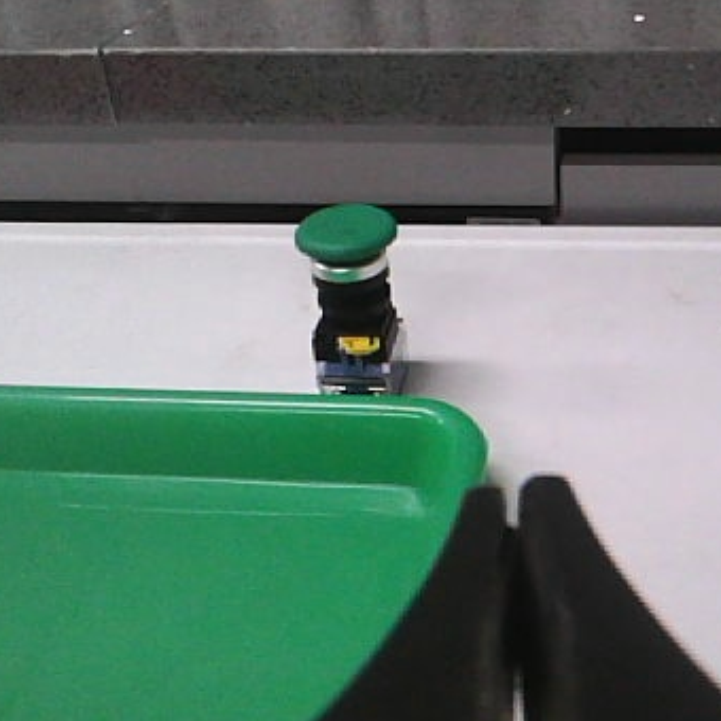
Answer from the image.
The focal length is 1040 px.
gap fingertips the green button at [340, 236] ... 281 millimeters
